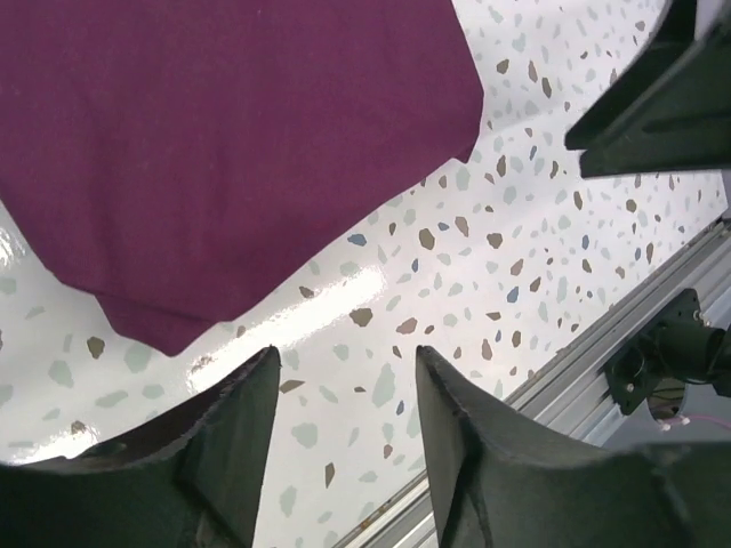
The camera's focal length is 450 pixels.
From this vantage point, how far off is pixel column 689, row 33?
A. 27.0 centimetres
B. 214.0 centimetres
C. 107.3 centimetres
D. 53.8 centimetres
A. 27.0 centimetres

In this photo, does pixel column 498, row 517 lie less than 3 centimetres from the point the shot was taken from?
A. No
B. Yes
A. No

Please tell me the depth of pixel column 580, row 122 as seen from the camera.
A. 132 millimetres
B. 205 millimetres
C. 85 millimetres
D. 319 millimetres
D. 319 millimetres

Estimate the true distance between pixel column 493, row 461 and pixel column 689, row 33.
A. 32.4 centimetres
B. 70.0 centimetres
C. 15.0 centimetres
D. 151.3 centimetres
A. 32.4 centimetres

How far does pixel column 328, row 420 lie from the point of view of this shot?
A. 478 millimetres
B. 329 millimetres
B. 329 millimetres

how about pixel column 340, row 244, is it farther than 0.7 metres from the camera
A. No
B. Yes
A. No

